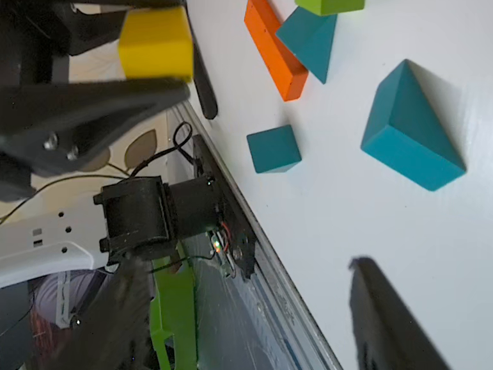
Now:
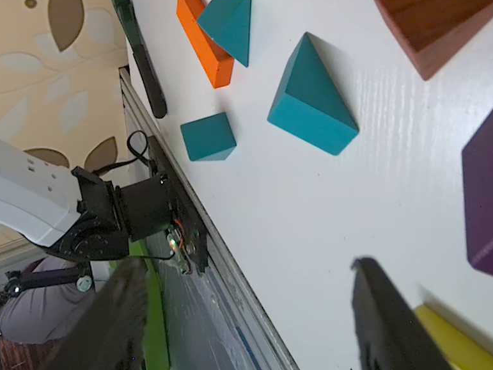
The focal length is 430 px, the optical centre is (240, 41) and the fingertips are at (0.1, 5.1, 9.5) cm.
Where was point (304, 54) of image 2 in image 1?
[405, 83]
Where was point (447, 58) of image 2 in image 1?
out of view
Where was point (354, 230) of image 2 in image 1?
[448, 272]
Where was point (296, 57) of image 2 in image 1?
[396, 85]
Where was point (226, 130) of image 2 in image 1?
[291, 143]
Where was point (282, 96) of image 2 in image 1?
[384, 127]
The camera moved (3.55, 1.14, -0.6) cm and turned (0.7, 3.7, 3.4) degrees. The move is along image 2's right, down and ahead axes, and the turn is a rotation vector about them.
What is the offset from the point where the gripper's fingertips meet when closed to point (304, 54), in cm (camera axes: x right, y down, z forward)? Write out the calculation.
Match in image 1: (405, 83)
Lens distortion: small
Without the rotation = (405, 83) rotated by (-0.7, -3.7, -3.4) degrees = (376, 78)
Parallax in x = 376 - 304 = 72 px
Pixels from centre = 376 - 240 = 136 px
Depth = (focal length · move right - pixels from centre · move ahead) / parallax = (430 · 3.55 - 136 · (-0.6)) / 72 = (1526.5 - (-81.6)) / 72 = 1608.1 / 72 = 22.3 cm
Right of the camera = (x - centre x) · depth / focal length = (304 - 240) · 22.3 / 430 = 3.3 cm
Down from the camera = (y - centre y) · depth / focal length = (54 - 41) · 22.3 / 430 = 0.7 cm
Offset = (right, down, depth) - fingertips = (3.3, 0.7, 22.3) - (0.1, 5.1, 9.5) = (3.2, -4.4, 12.8) cm
Between the fingers? no
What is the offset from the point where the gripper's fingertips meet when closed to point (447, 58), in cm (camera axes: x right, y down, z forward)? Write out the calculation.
Match in image 1: out of view, so can't triangulate
Estimated depth ≈ 14.7 cm
Right of the camera = (x - centre x) · depth / focal length = (447 - 240) · 14.7 / 430 = 7.1 cm
Down from the camera = (y - centre y) · depth / focal length = (58 - 41) · 14.7 / 430 = 0.6 cm
Offset = (right, down, depth) - fingertips = (7.1, 0.6, 14.7) - (0.1, 5.1, 9.5) = (7.0, -4.5, 5.2) cm
Between the fingers? no
